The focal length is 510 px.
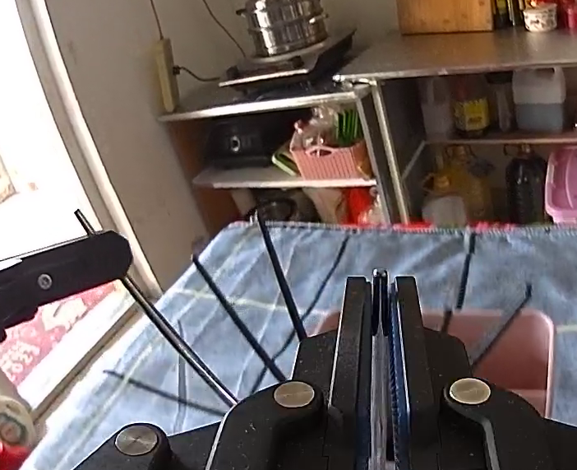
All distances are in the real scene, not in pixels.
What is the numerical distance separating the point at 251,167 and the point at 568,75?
1.055 metres

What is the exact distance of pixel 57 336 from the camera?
1813 mm

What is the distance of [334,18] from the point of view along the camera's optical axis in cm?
163.0

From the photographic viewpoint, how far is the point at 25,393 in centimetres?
140.6

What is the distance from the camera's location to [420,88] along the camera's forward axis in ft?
4.859

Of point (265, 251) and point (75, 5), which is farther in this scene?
point (75, 5)

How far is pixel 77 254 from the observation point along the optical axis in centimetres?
16.9

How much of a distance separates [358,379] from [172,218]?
65.77 inches

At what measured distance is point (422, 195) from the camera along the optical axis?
153.3 cm

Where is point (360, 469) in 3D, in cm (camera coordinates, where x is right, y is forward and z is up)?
(1.0, 7.3, -3.7)

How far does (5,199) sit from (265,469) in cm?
441.8

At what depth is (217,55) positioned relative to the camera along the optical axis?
1.762 meters

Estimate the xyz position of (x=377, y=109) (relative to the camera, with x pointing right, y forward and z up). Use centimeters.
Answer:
(22.8, 126.7, 32.2)

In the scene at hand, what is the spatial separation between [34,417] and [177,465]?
1.515 m

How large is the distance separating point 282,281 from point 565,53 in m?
0.895

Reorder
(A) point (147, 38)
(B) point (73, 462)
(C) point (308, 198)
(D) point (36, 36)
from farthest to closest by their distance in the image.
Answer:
(C) point (308, 198), (A) point (147, 38), (D) point (36, 36), (B) point (73, 462)

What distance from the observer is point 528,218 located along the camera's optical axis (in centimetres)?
153.6

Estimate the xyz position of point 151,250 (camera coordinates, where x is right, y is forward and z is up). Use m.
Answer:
(-0.458, 1.655, -0.060)

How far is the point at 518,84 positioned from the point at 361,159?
526mm

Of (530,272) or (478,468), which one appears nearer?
(478,468)

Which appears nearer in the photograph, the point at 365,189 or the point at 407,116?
the point at 407,116

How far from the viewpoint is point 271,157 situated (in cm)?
159.4

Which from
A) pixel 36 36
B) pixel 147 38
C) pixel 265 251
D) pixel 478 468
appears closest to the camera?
pixel 478 468
